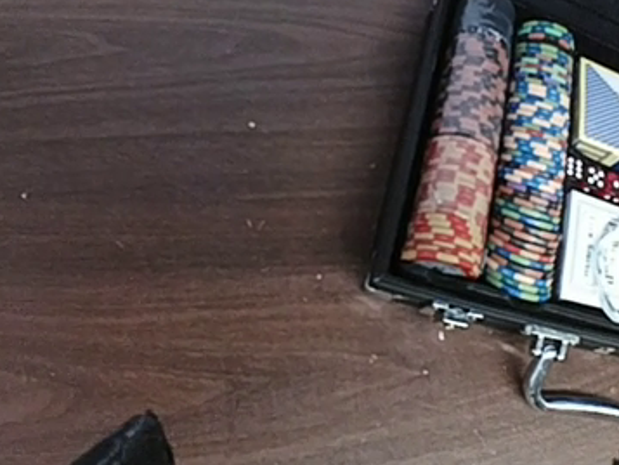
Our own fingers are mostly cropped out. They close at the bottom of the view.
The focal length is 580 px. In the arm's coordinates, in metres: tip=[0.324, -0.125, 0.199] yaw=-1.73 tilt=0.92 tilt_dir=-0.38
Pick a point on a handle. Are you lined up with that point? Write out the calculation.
Handle: pixel (552, 346)
Where the gripper would land, going straight down: (283, 435)
Offset right in the image ≈ 0.133 m
Offset up in the image ≈ 0.046 m
Image right, in the arm's axes = (cos(yaw), sin(yaw)) = (cos(-1.73), sin(-1.73)) = (-0.159, -0.987)
Image up, in the arm's axes = (-sin(yaw), cos(yaw)) = (0.987, -0.159)
Move = offset right × image right + offset up × image up = 0.133 × (-0.159, -0.987) + 0.046 × (0.987, -0.159) = (0.024, -0.139) m
Target = tip + move = (0.324, -0.125) + (0.024, -0.139) = (0.348, -0.264) m
Distance to move = √(0.024² + (-0.139)²) = 0.141 m
Lined up (within 0.02 m)? 0.141 ≥ 0.02, so no
